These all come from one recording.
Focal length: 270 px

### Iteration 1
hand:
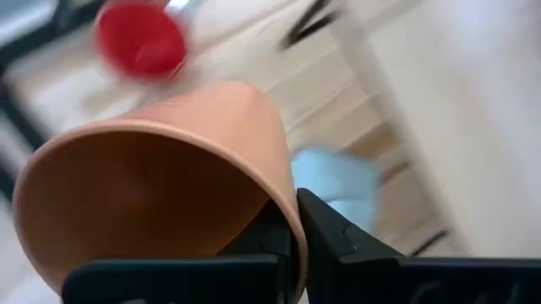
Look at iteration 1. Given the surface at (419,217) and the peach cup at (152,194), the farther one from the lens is the surface at (419,217).
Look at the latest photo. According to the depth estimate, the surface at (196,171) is 6.0 inches from the camera.

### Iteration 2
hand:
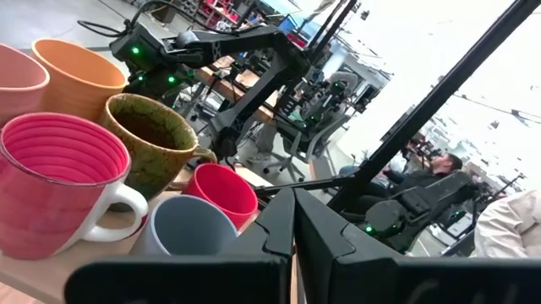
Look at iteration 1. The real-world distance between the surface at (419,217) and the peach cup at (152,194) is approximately 18.6 inches.
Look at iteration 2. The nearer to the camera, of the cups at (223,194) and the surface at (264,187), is the cups at (223,194).
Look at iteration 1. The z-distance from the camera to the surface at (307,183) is 15.8 inches.
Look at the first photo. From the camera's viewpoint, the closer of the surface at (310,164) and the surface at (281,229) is the surface at (281,229).
